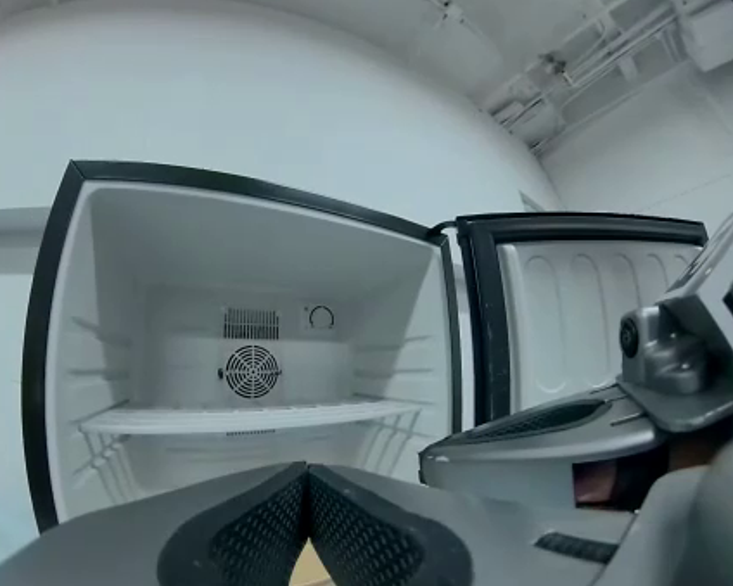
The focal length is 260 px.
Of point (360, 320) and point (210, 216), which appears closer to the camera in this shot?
point (210, 216)

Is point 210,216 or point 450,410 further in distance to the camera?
point 450,410

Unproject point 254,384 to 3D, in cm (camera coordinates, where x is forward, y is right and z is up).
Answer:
(34.6, -16.3, -13.6)

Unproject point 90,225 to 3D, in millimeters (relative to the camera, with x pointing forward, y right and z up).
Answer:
(139, -216, 65)

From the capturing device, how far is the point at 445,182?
3.457 ft

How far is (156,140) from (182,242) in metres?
0.519

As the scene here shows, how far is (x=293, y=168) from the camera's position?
0.658m

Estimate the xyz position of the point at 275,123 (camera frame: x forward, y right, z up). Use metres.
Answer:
(0.683, -0.242, 0.508)

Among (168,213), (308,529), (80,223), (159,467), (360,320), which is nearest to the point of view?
(308,529)

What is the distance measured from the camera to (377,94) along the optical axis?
107.7 centimetres

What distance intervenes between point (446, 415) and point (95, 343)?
1.222ft

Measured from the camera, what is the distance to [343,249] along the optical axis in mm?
305

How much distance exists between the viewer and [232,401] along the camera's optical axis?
0.321 m

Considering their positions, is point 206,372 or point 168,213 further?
point 206,372

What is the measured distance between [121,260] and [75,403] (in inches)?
6.54

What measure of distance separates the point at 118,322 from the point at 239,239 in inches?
6.73

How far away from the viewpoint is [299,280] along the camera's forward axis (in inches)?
14.93

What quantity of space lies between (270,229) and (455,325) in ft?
0.767

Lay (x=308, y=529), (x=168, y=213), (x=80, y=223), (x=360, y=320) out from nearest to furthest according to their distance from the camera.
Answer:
(x=308, y=529) < (x=80, y=223) < (x=168, y=213) < (x=360, y=320)

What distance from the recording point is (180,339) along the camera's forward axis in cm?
30.5

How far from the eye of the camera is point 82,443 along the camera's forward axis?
10.8 cm

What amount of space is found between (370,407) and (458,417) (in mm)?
107

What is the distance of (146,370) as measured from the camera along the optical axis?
0.267m
